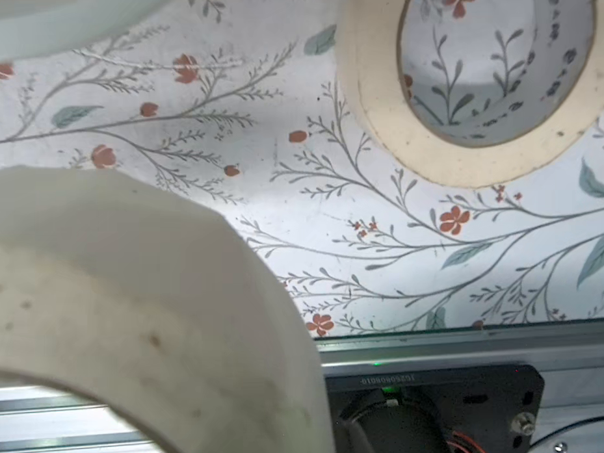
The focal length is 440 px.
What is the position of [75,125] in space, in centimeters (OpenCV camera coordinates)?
(-10.8, -4.5, 20.3)

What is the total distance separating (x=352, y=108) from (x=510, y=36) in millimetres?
86

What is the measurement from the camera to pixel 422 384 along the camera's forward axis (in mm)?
284

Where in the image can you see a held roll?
(6,302)

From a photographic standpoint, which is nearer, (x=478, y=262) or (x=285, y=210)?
(x=285, y=210)

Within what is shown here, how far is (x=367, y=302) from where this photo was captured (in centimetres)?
25.9

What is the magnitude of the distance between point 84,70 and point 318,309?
0.167 m

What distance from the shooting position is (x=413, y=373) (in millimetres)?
279

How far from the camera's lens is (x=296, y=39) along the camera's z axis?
20.0cm

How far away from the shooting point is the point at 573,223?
0.837 ft

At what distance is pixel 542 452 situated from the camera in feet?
1.055

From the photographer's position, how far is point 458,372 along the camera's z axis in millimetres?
284

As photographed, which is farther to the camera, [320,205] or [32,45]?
[320,205]

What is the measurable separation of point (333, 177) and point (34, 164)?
0.483 ft

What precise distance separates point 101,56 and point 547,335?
0.294m

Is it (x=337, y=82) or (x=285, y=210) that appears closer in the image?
(x=337, y=82)

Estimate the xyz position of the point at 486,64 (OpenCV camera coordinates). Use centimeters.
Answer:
(9.0, -7.5, 21.4)

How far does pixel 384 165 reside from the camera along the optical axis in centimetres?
22.8
